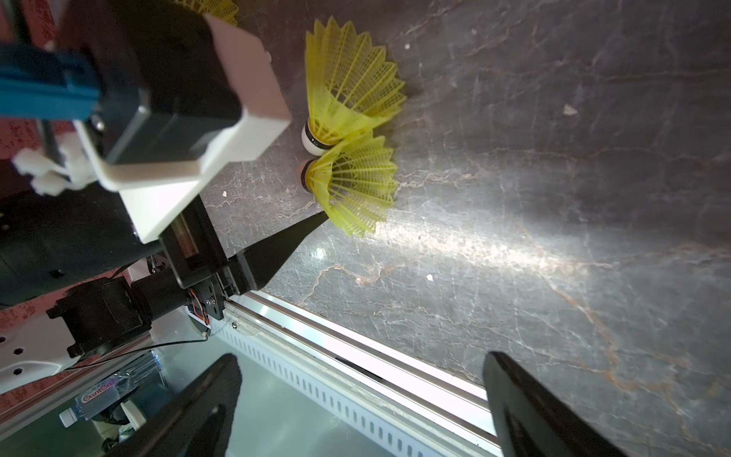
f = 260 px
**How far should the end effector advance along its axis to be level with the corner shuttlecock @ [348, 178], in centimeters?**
Something like 10.9 centimeters.

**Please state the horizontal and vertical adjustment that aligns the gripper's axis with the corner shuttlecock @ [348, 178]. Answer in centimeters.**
The gripper should go 1.0 centimeters left and 3.5 centimeters up.

